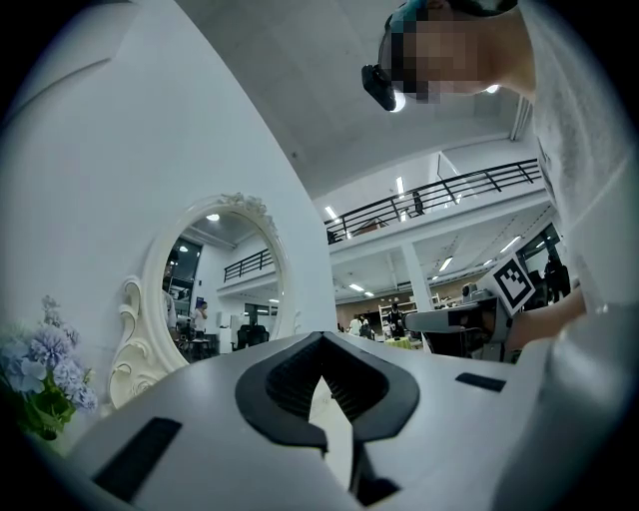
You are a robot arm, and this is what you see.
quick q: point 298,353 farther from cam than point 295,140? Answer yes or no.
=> no
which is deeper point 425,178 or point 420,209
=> Looks like point 425,178.
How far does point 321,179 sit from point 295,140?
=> approx 1.35 m
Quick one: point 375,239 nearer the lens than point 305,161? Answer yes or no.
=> yes
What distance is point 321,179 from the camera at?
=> About 4.22 m.
